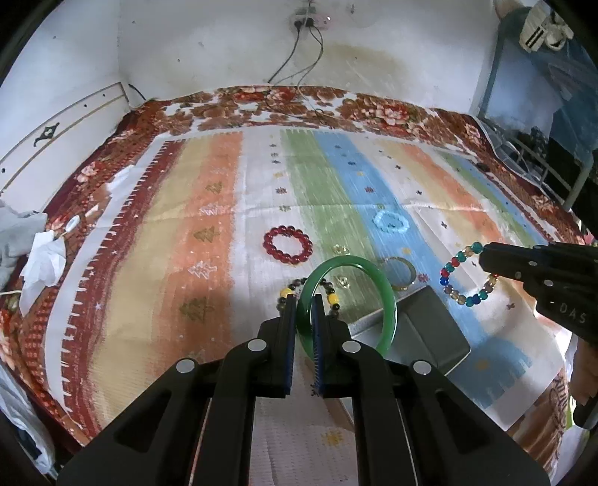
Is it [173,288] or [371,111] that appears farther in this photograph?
[371,111]

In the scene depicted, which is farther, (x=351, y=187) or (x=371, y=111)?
(x=371, y=111)

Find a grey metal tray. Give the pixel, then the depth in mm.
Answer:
(430, 329), 224 mm

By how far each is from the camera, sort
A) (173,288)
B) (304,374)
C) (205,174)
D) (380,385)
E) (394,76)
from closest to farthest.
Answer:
(380,385) → (304,374) → (173,288) → (205,174) → (394,76)

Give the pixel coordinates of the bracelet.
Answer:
[460,288]

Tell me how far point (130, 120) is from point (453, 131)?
1.634 metres

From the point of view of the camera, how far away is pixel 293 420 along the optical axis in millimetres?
183

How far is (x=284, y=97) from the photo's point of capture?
89.9 centimetres

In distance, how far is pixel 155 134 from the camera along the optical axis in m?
0.631

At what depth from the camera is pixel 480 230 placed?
0.438m

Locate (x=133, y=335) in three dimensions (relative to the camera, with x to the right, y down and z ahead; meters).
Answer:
(-0.206, 0.108, 0.207)

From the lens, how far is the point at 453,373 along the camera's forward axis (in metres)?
0.198

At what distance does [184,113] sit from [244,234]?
77.0 cm

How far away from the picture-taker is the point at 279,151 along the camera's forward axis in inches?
22.45

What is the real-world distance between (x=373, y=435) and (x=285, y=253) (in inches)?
11.91

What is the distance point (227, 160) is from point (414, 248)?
0.466 m

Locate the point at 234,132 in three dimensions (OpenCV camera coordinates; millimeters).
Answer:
(-219, -365, 648)

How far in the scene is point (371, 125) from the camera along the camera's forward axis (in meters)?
0.843

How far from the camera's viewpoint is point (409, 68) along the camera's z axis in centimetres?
86.5

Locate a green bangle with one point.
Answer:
(387, 295)
